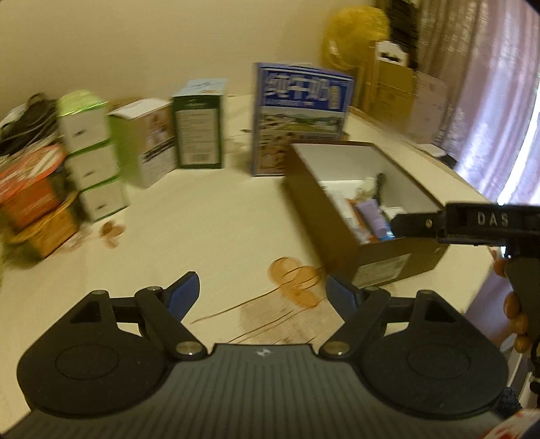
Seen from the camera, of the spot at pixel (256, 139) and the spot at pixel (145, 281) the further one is the spot at pixel (256, 139).
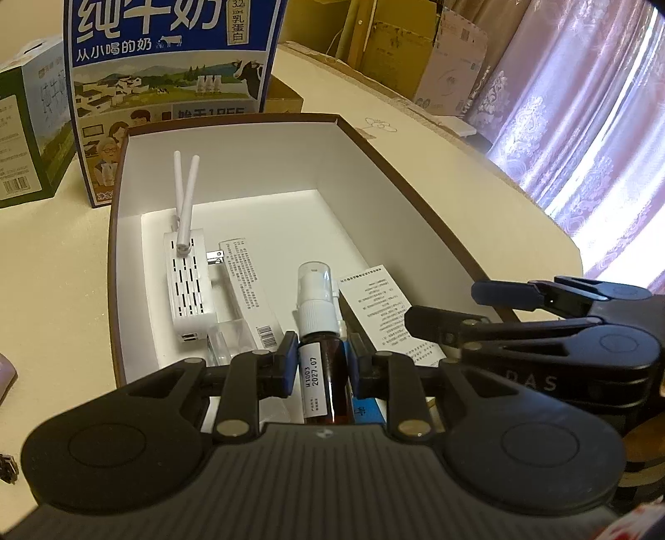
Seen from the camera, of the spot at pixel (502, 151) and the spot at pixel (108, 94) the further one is the spot at pixel (502, 151).
